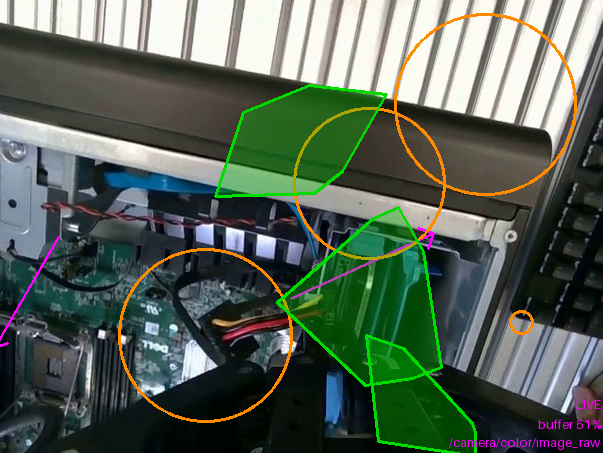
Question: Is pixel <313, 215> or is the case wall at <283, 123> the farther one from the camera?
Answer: Pixel <313, 215>

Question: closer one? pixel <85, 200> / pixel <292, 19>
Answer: Pixel <85, 200>

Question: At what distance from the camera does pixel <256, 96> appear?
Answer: 149 millimetres

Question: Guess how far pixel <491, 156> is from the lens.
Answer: 143 millimetres

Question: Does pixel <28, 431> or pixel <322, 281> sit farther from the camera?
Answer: Pixel <28, 431>

